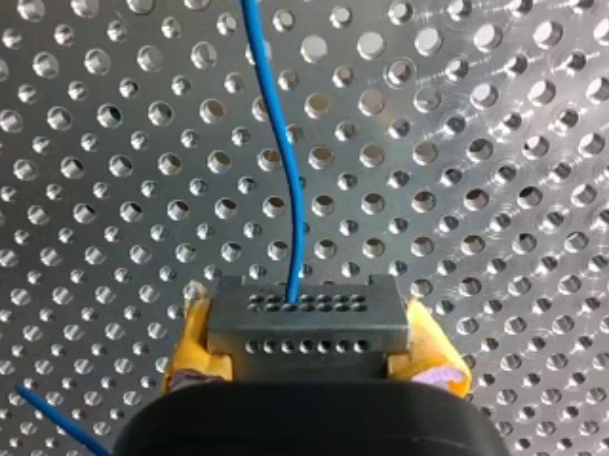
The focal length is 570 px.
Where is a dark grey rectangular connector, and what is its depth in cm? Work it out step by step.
Position in the image: (324, 337)
Edge pixels: (208, 329), (407, 327)
Size in the image = sqrt((407 - 208)**2 + (329 - 327)**2) = 199 px
Actual size ~ 4.2 cm
Distance from the camera = focal length * actual size / size in the image = 570 * 4.2 / 199 = 12.0 cm
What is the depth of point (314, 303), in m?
0.127
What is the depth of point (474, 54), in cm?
20.2
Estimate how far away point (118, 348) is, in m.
0.273
